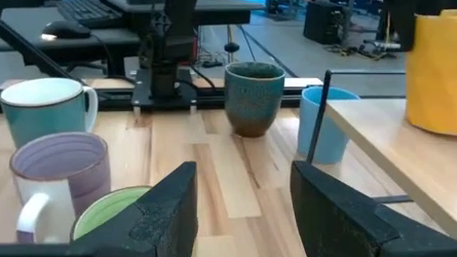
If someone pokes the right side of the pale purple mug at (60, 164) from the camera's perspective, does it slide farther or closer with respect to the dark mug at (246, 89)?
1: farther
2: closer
1
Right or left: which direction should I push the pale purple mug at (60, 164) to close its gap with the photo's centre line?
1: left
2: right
2
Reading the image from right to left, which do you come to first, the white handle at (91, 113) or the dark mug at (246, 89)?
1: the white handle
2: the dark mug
2
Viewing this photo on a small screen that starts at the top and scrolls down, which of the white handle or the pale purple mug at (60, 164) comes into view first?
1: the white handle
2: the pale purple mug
1
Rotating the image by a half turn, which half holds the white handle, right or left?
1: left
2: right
2
